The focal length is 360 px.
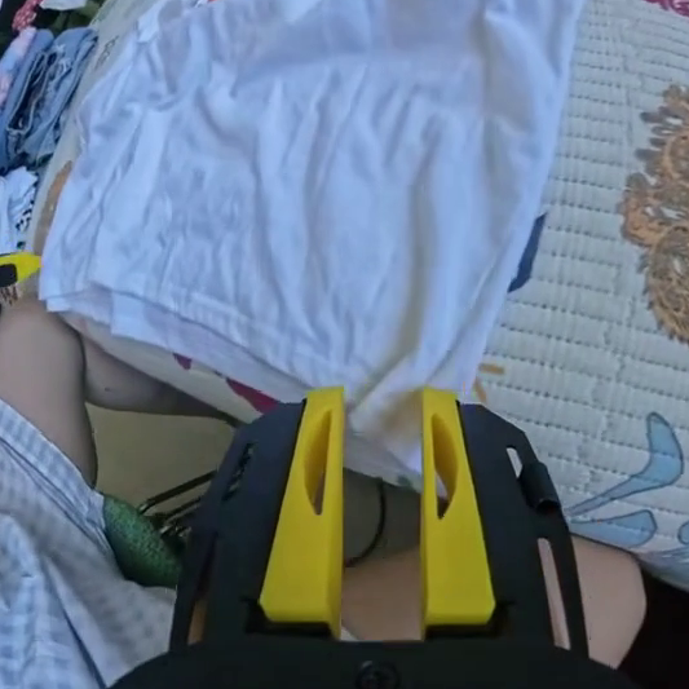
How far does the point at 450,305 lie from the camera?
0.150 metres

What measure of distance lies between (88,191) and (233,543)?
37.4 centimetres

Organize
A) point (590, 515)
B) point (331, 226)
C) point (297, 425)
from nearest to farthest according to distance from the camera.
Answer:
point (297, 425), point (590, 515), point (331, 226)

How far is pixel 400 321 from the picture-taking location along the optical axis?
16.0 cm

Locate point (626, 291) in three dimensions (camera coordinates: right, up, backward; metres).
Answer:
(0.111, 0.026, -0.118)

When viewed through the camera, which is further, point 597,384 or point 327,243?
point 327,243

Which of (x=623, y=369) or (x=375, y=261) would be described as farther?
(x=375, y=261)

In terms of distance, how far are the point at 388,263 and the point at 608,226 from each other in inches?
3.84

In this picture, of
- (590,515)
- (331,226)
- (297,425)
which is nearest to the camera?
(297,425)

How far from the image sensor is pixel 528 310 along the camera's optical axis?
137mm

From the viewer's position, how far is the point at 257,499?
0.076m

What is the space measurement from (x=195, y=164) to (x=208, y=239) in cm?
6.3

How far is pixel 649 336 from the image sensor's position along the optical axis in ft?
0.370

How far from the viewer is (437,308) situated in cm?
15.2

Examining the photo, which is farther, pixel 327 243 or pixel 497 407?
pixel 327 243

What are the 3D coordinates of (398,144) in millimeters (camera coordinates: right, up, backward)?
(24, 99, -165)

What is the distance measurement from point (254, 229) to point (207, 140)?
0.092 meters

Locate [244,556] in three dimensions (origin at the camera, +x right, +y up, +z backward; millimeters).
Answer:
(-21, -41, -64)

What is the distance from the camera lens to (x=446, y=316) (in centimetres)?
15.1

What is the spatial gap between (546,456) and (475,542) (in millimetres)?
87

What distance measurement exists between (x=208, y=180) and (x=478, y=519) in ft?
0.799

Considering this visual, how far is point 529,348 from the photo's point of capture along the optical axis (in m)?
0.135

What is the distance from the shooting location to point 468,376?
0.475 feet
